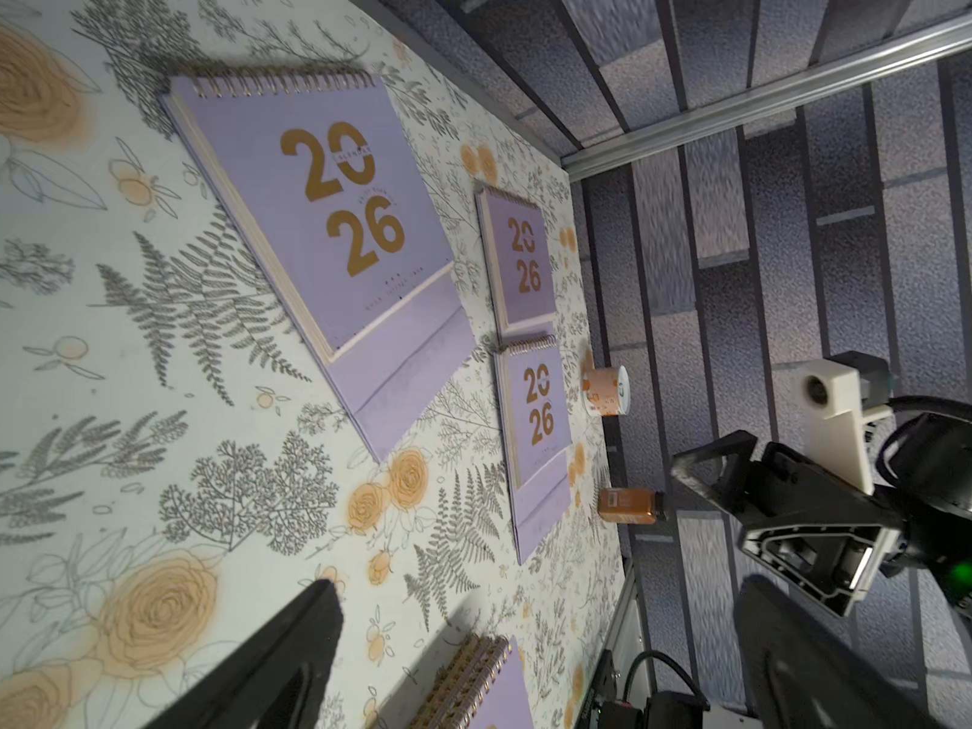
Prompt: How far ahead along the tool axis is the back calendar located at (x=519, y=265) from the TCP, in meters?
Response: 0.404

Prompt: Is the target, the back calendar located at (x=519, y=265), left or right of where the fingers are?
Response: left

